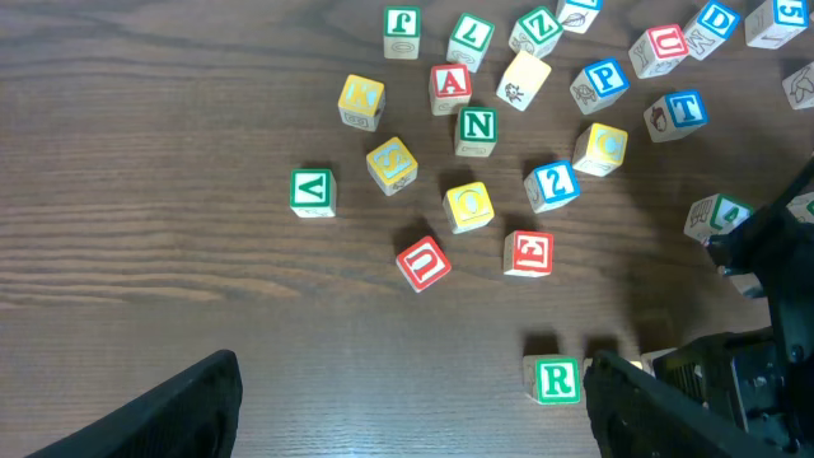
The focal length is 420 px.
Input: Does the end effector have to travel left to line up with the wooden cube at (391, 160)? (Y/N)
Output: Y
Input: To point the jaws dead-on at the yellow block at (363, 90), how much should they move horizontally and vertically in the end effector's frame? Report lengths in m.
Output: 0.037 metres to the left, then 0.027 metres up
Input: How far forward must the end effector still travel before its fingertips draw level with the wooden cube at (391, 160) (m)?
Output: 0.236 metres
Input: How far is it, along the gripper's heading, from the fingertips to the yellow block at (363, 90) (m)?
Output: 0.272 metres
